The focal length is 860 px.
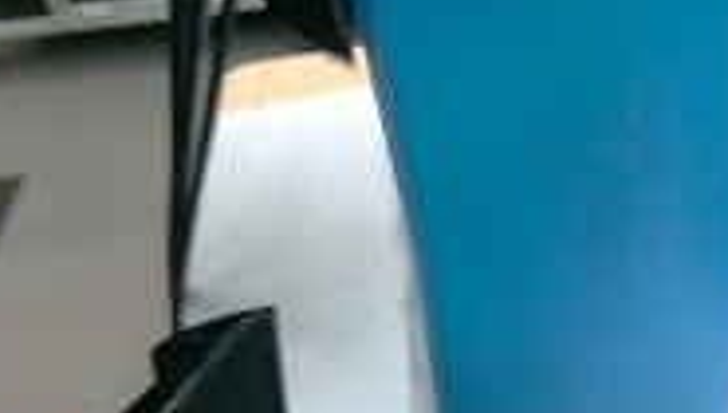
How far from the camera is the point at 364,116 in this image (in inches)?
19.95

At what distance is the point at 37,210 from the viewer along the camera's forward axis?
159.4 cm

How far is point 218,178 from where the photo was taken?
0.48 metres

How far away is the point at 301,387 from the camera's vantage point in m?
0.35

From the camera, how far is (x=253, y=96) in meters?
0.55

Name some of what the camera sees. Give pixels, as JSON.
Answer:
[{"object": "bottle", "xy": [592, 218]}]

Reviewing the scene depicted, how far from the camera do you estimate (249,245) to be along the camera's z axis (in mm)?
434

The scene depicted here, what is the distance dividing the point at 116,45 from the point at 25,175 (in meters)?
0.47

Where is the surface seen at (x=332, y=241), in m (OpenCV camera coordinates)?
(-0.013, 0.018, 0.424)

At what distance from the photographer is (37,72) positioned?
2.00 m

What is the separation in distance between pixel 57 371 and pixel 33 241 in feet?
1.04

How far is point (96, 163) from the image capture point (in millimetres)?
1682

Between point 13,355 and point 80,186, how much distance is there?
0.40 m

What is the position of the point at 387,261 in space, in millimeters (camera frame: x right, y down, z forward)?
(12, 26, 407)
